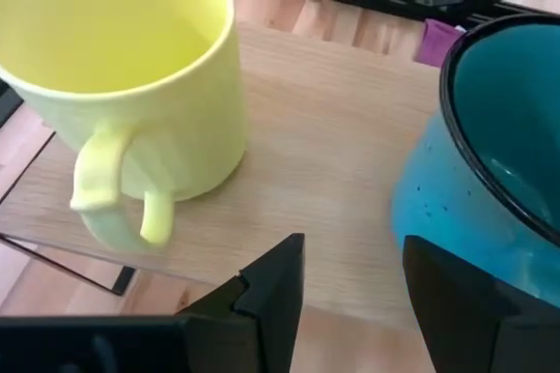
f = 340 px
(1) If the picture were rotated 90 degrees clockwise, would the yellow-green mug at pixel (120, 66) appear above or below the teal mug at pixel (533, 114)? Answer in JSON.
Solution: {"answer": "above"}
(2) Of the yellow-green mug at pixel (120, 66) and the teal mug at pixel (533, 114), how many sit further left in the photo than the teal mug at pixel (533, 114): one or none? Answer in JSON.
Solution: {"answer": "one"}
